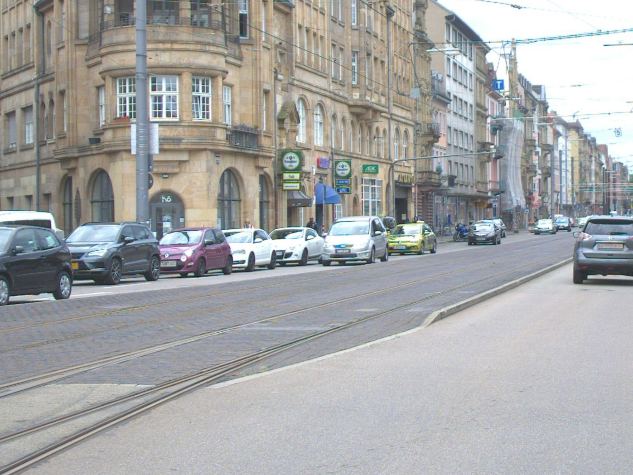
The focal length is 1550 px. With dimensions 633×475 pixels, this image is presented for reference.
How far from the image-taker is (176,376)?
574 inches

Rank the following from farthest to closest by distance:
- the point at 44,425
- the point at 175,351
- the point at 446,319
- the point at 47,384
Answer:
the point at 446,319 > the point at 175,351 > the point at 47,384 > the point at 44,425

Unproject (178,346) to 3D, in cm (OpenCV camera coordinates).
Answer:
(-161, 127, 1820)

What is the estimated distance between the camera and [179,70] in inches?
2418

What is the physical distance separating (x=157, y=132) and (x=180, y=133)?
9.64 metres

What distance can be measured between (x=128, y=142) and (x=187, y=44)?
4.61m

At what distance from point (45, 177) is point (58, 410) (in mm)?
67696

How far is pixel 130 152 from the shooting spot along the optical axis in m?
62.8

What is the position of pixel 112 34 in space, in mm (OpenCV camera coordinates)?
(-8701, -8576, 66249)

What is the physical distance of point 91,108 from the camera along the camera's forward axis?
224ft

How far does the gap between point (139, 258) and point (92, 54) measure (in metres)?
29.9

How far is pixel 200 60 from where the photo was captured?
61702mm

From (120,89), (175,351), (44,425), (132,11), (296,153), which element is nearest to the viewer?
(44,425)

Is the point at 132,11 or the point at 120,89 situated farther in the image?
the point at 132,11

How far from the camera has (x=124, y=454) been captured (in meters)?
9.90

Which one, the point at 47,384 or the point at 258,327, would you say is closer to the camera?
the point at 47,384

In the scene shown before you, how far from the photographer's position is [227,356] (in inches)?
658

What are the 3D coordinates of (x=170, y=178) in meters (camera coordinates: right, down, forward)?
(-5.83, -2.34, 62.12)

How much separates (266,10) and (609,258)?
34.8 meters

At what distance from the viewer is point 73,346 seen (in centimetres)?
1807

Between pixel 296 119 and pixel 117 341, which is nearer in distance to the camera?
pixel 117 341

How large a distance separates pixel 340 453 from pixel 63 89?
66.1 meters

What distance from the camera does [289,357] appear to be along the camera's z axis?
16612mm
